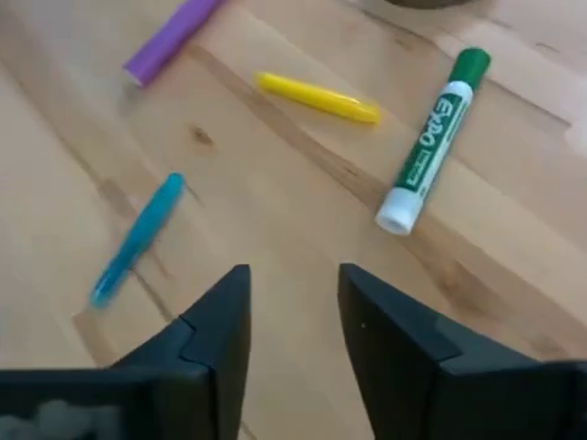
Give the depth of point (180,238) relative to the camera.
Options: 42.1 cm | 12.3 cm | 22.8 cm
22.8 cm
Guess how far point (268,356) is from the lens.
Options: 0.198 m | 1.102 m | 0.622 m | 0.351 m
0.198 m
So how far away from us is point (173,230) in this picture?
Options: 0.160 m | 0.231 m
0.231 m
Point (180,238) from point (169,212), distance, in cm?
2.0 cm
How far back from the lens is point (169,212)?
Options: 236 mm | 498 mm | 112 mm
236 mm
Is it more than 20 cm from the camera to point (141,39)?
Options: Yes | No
Yes
